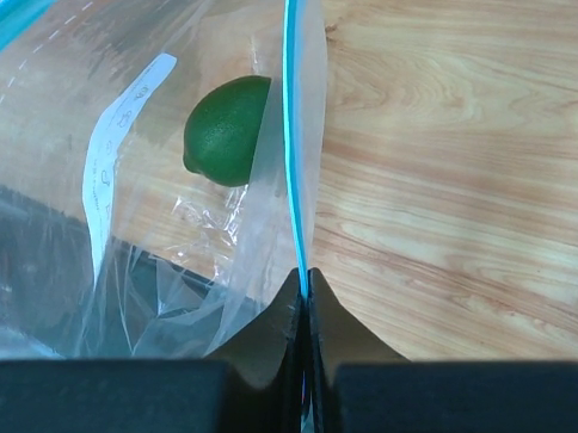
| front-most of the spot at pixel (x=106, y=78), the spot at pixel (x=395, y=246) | the spot at pixel (x=395, y=246) |
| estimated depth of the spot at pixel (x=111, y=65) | 54.3 centimeters |
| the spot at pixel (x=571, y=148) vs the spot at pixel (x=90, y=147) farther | the spot at pixel (x=90, y=147) |
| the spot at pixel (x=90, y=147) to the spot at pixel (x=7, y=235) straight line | 17.8 centimeters |
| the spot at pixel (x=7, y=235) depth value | 63.4 centimeters |
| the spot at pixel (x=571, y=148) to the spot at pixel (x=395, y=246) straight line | 11.6 centimeters |
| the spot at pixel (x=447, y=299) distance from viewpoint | 28.0 centimeters |
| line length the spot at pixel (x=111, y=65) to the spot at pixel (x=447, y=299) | 46.0 centimeters |
